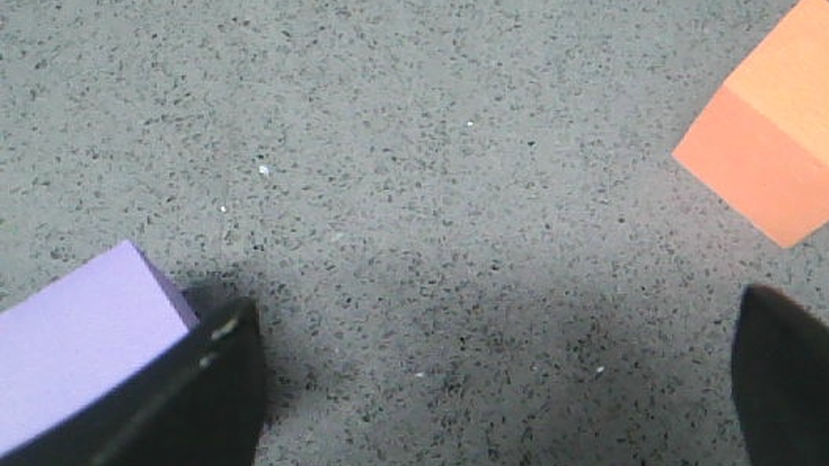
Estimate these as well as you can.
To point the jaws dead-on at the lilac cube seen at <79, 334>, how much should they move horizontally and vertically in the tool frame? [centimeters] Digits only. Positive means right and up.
-11.8, -5.4
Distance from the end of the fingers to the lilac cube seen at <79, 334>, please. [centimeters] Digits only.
15.4
